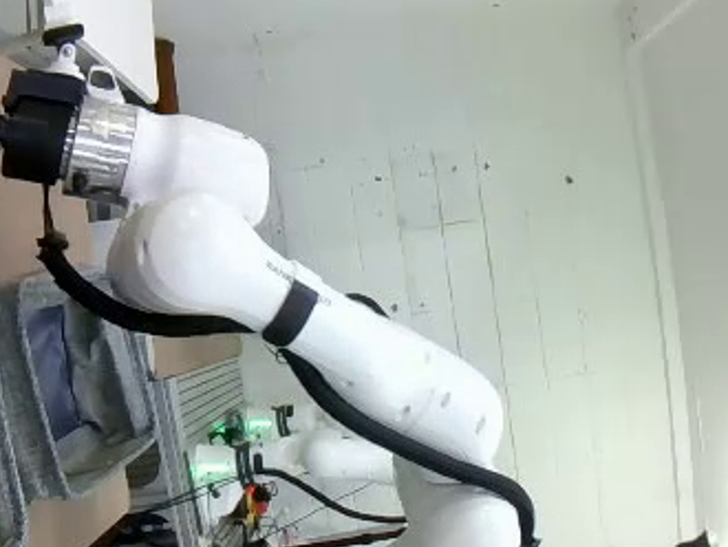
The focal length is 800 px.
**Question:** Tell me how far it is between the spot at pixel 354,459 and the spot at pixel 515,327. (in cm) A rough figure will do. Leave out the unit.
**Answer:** 160

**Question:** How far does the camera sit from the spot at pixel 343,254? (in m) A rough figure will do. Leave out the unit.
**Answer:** 3.55

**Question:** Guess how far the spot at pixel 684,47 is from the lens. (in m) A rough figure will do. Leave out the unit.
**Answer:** 2.95

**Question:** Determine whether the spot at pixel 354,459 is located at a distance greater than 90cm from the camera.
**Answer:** Yep.

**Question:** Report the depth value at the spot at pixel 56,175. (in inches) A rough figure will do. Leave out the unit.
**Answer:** 25

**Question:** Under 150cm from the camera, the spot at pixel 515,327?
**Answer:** Nope.

